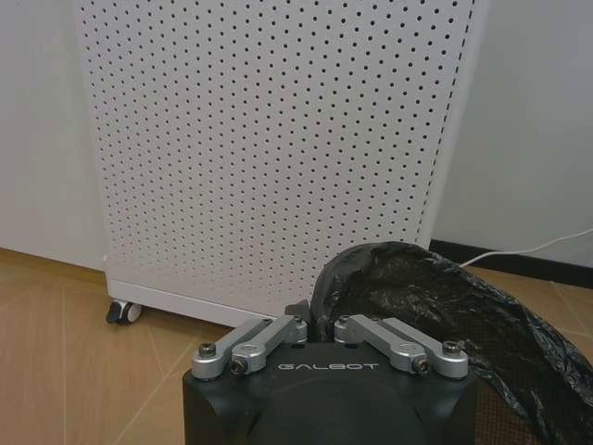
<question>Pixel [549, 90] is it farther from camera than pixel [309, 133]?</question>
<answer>Yep.</answer>
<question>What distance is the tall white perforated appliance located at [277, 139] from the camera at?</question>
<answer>~48.6 centimetres.</answer>
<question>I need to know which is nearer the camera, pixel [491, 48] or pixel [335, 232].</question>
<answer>Pixel [335, 232].</answer>
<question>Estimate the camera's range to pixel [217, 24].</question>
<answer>~44.7 centimetres.</answer>
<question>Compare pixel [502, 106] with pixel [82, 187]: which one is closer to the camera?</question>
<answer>Pixel [82, 187].</answer>
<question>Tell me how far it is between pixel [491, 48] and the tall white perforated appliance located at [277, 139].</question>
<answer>~65.1 centimetres.</answer>
